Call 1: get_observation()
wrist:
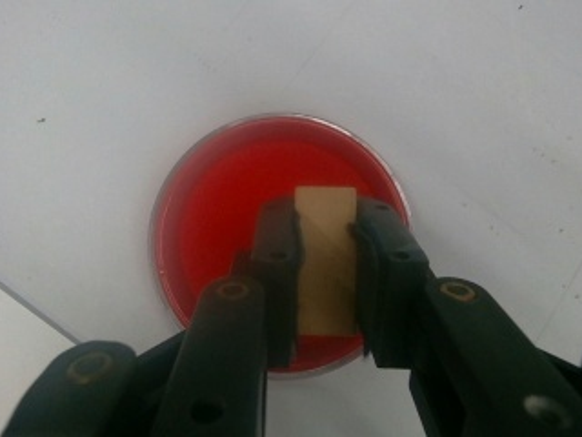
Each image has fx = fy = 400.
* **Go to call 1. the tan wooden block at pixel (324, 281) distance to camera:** 9.2 centimetres
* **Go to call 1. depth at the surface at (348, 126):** 13.9 centimetres
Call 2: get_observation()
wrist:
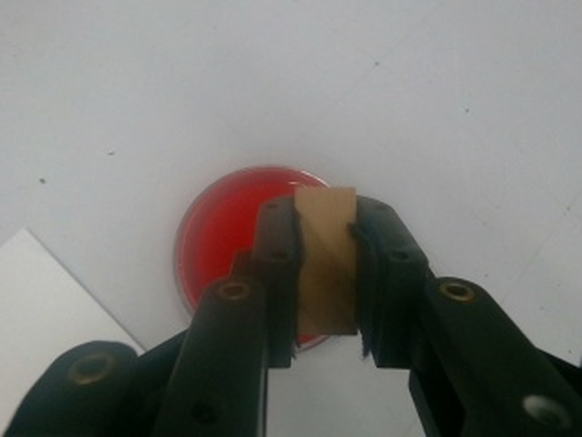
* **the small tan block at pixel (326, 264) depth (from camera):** 9.4 centimetres
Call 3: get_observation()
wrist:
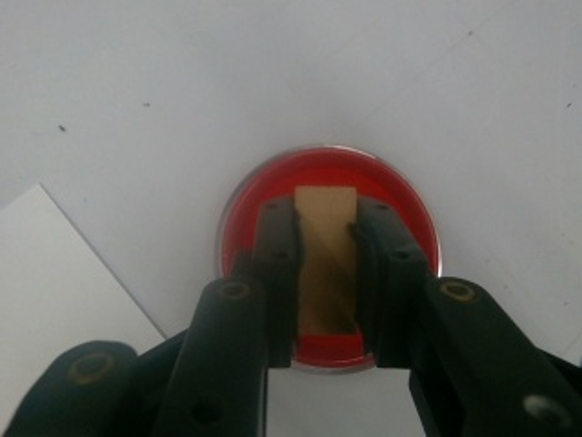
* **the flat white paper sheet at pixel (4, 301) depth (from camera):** 13.7 centimetres
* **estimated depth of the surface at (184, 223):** 14.8 centimetres
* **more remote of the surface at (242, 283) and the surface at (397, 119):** The surface at (397, 119)
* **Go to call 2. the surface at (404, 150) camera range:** 19.7 centimetres
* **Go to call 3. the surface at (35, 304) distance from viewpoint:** 13.8 centimetres
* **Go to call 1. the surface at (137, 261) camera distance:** 12.8 centimetres
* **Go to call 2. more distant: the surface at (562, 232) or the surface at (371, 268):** The surface at (562, 232)
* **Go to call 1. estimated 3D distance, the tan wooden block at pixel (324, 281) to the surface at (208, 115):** 7.6 centimetres
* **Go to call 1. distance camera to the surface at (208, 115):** 13.7 centimetres
